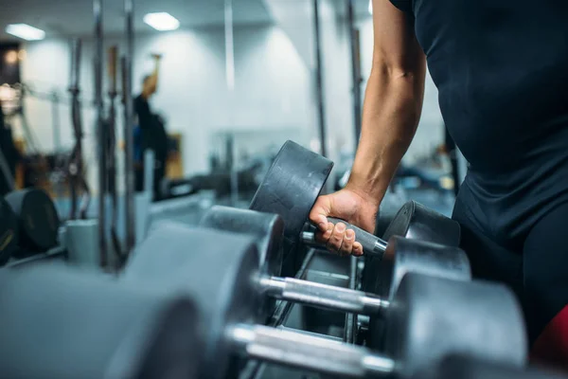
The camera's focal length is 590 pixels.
Physically, the black dumbbell @ x=321, y=293 is about 36.0 centimetres in length.
